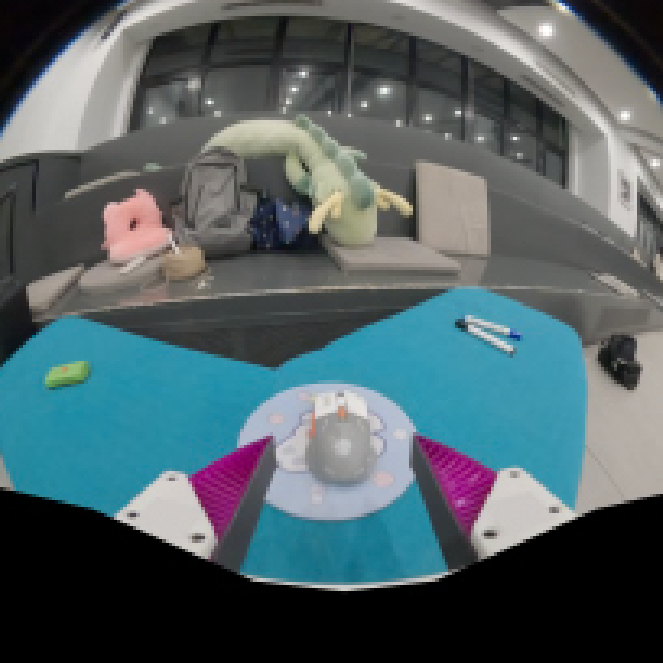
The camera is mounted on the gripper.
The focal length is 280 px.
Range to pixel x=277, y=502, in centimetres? 22.2 centimetres
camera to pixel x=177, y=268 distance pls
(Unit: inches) 30.3 inches
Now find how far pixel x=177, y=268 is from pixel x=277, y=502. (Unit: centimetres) 77.7 centimetres
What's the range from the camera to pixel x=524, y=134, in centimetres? 241.7 centimetres
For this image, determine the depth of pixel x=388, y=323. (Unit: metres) 0.571 metres
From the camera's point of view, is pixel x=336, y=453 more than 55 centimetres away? Nope
